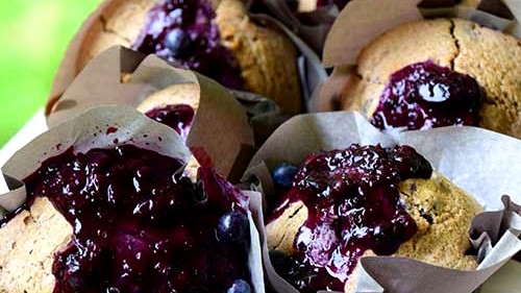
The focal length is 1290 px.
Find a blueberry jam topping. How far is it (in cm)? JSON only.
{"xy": [347, 213], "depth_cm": 40.0}
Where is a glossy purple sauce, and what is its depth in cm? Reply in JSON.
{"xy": [141, 224], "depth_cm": 39.6}
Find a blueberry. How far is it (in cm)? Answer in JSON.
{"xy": [233, 227], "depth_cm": 40.1}
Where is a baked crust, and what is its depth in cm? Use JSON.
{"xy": [430, 228], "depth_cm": 40.3}
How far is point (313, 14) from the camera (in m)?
0.55
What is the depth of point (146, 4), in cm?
53.1
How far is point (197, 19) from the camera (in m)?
0.52
